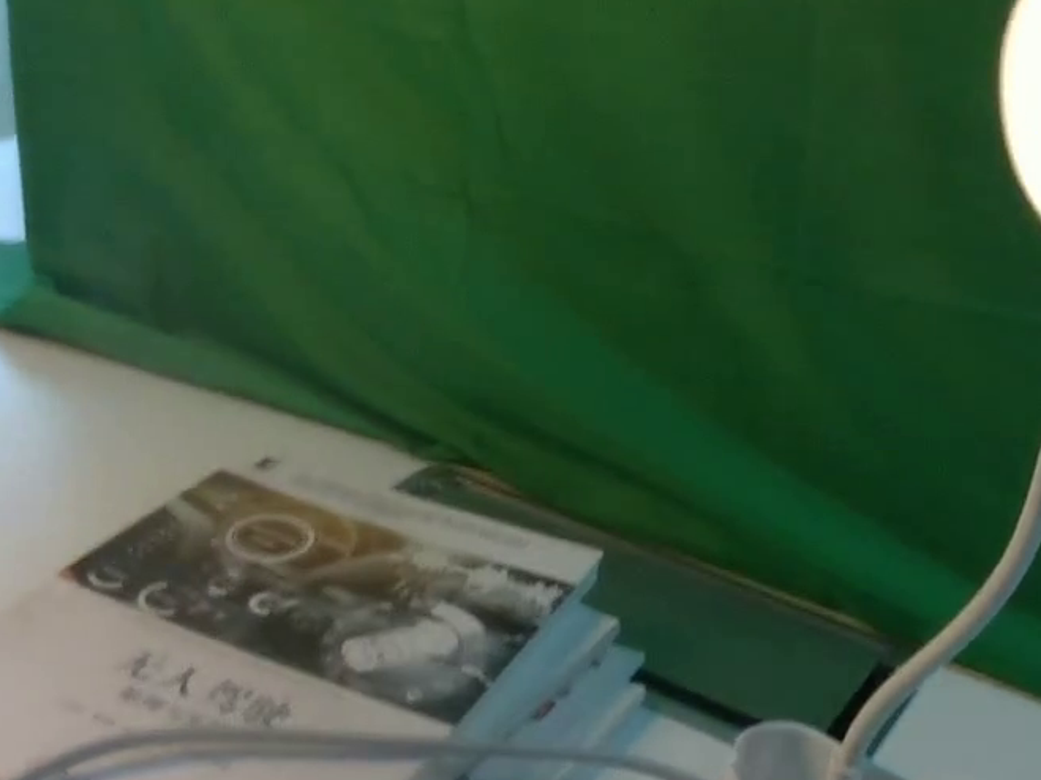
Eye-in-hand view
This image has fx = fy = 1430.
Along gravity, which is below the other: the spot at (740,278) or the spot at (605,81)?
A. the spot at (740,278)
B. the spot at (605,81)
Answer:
A. the spot at (740,278)
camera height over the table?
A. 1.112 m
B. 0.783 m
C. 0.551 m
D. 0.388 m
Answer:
D. 0.388 m
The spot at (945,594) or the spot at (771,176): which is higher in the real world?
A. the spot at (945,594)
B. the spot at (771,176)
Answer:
B. the spot at (771,176)
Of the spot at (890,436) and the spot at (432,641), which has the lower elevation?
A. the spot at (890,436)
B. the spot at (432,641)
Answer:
B. the spot at (432,641)
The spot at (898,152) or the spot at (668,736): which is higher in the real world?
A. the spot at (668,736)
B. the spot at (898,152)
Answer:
B. the spot at (898,152)
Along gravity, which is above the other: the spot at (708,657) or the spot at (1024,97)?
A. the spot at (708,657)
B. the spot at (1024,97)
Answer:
B. the spot at (1024,97)
